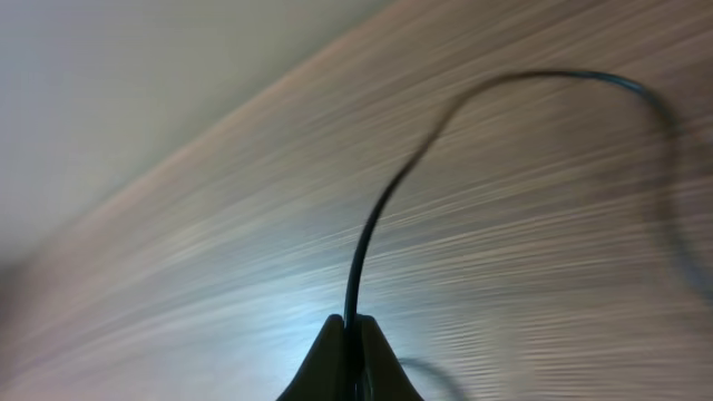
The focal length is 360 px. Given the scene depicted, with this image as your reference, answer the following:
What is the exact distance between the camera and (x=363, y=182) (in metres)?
0.274

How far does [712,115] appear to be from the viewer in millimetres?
164

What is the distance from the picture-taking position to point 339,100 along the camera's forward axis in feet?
1.068

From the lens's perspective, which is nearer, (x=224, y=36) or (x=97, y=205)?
(x=224, y=36)

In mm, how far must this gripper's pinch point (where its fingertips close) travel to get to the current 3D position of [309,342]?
171

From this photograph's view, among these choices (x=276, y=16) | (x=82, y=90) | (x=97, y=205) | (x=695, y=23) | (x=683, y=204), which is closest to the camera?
(x=683, y=204)

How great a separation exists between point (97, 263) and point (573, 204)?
0.593 metres

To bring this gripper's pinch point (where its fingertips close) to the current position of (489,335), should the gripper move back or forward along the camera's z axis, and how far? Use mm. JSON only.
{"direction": "forward", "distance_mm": 91}

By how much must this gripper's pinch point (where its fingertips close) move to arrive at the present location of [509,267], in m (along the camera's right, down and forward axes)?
(0.084, 0.002, 0.097)

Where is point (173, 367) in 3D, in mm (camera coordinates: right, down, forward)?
(-166, 154, 330)

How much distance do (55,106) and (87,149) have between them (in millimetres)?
88

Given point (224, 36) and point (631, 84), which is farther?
point (224, 36)

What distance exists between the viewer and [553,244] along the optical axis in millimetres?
184

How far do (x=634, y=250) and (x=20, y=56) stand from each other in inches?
21.46

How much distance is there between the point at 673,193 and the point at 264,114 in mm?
345

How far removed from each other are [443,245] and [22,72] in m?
0.478

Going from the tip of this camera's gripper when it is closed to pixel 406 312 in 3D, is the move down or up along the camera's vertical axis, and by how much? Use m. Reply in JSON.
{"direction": "down", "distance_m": 0.033}

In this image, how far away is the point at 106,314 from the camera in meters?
0.445

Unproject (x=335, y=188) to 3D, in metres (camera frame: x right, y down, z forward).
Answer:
(-0.014, -0.009, 0.289)

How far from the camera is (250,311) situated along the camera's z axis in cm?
29.6

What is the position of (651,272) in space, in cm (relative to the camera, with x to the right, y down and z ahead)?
(13.1, 3.2, 15.7)

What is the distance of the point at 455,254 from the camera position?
0.212 meters

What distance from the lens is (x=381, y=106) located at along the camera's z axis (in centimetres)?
29.1

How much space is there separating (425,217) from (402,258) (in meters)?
0.030

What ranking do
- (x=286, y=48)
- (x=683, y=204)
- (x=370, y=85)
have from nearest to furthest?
1. (x=683, y=204)
2. (x=370, y=85)
3. (x=286, y=48)

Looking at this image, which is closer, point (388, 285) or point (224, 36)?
point (388, 285)

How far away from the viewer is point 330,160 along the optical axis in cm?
30.4
